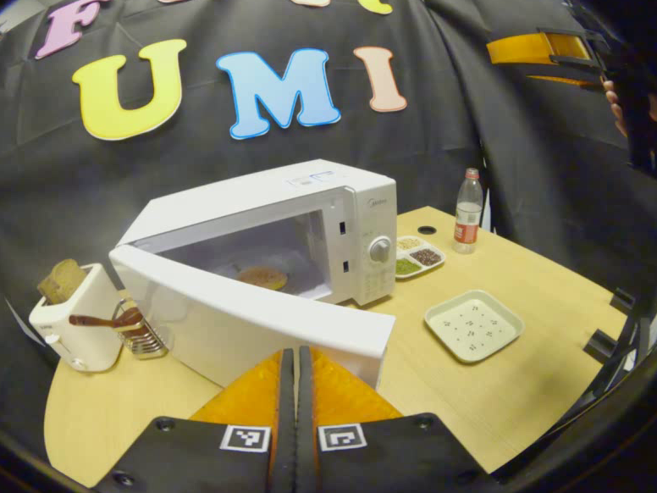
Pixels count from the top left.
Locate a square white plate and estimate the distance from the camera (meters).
473,324, 0.431 metres

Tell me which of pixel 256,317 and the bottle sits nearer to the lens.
pixel 256,317

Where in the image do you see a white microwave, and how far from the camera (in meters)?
365,218, 0.425 metres

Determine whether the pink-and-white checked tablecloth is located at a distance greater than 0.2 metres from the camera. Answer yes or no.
not in frame

